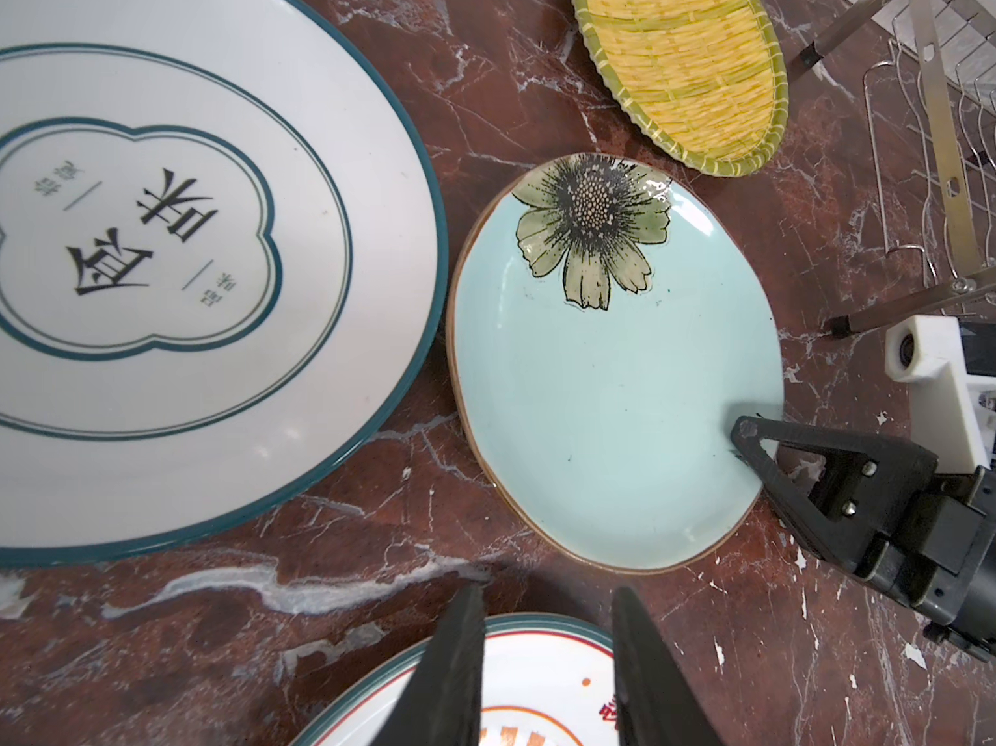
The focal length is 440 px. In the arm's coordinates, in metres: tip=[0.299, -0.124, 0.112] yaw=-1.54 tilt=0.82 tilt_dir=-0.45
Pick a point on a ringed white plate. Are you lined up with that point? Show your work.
Ringed white plate: pixel (134, 246)
Spot straight below the gripper: (439, 548)
Error right in the image ≈ -0.113 m
Error up in the image ≈ 0.101 m
Image right, in the arm's axes = (cos(yaw), sin(yaw)) = (cos(-1.54), sin(-1.54)) = (0.031, -1.000)
Image up, in the arm's axes = (-sin(yaw), cos(yaw)) = (1.000, 0.031)
Move = error right × image right + error up × image up = -0.113 × (0.031, -1.000) + 0.101 × (1.000, 0.031) = (0.097, 0.116) m
Goal = tip + move = (0.299, -0.124) + (0.097, 0.116) = (0.396, -0.008) m
Distance to move = √(0.097² + 0.116²) = 0.151 m
Lined up (within 0.02 m)? 0.151 ≥ 0.02, so no
